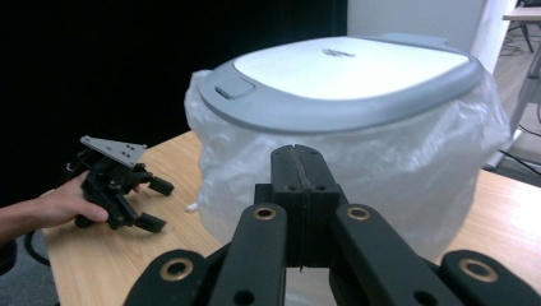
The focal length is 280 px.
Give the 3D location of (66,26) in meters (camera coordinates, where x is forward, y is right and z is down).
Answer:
(0.866, -0.639, -0.399)

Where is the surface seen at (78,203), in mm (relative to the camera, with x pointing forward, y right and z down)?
(383, -266, 71)

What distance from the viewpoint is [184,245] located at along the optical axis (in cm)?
40.0

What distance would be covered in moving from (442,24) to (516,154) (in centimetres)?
80.7

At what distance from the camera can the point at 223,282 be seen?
5.0 cm

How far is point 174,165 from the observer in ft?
1.93

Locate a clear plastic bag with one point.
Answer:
(383,172)

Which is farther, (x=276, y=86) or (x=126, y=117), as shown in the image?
(x=126, y=117)

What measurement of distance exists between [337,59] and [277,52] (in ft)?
0.21

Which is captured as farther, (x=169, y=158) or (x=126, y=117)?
(x=126, y=117)

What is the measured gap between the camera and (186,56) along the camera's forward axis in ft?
3.90

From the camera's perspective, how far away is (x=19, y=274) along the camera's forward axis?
1235 mm

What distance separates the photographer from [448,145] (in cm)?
15.5

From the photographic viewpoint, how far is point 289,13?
1450 mm

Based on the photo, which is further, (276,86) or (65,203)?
(65,203)

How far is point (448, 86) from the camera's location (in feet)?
0.55

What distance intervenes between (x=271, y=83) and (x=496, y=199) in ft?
1.39
